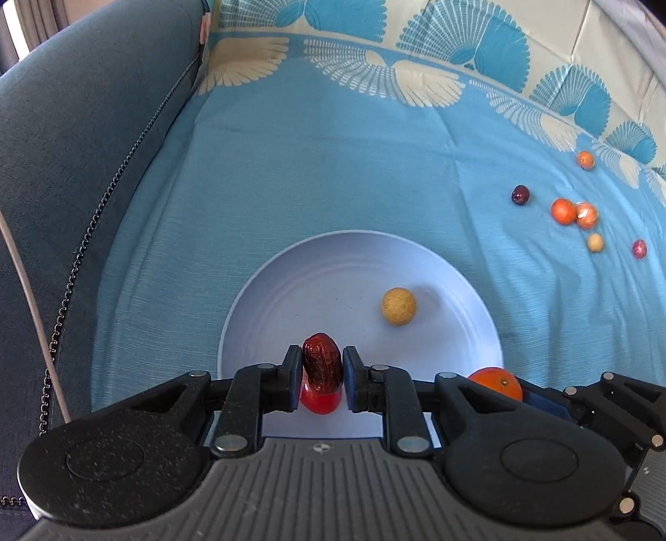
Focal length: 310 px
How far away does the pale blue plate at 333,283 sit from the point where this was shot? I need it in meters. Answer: 0.227 m
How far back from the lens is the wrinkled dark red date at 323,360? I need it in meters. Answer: 0.137 m
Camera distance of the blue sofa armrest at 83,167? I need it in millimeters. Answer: 172 mm
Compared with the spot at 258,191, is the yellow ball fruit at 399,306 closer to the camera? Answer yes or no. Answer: yes
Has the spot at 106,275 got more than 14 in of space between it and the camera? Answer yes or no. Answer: no
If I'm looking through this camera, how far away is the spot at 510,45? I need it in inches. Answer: 14.5 in
